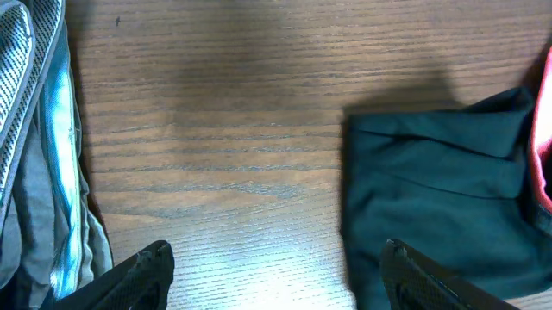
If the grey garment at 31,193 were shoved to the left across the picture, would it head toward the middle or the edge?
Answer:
the edge
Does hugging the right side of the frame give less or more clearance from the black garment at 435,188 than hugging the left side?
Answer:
less
